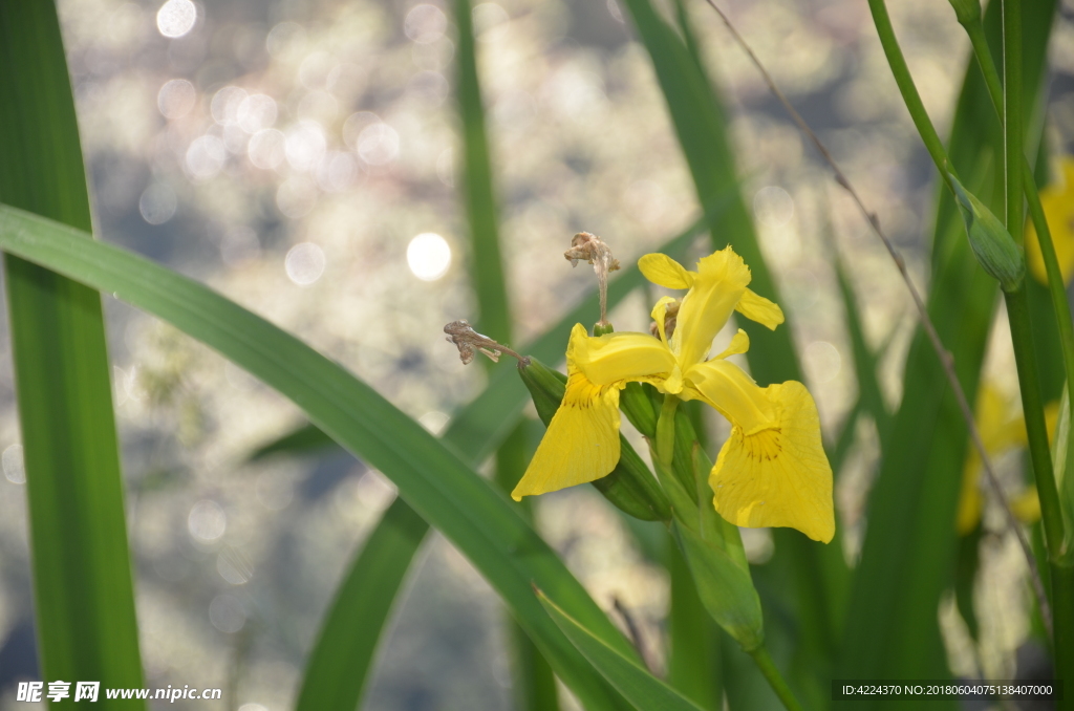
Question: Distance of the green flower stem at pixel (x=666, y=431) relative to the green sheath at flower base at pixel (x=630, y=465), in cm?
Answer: 1.3cm

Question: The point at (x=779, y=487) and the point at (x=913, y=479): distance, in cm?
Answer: 9.4cm

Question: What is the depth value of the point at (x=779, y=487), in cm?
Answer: 18.5cm

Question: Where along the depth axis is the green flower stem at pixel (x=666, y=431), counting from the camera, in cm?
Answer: 20.1cm

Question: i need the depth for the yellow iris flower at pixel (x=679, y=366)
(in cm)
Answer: 20.2cm

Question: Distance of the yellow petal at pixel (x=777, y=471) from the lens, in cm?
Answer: 18.6cm

